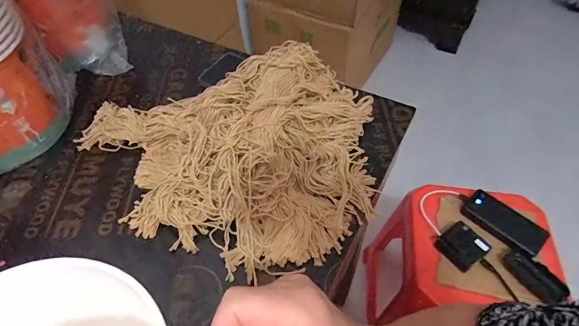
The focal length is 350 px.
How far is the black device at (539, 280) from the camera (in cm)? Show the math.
Opposite edges: (509, 250), (567, 300)
Actual span ≈ 14.2 cm
Span in pixels = √((567 − 509)² + (300 − 250)²) = 77 px
Distance from the camera = focal length × actual span ÷ span in pixels = 350 × 14.2 ÷ 77 = 64.5 cm
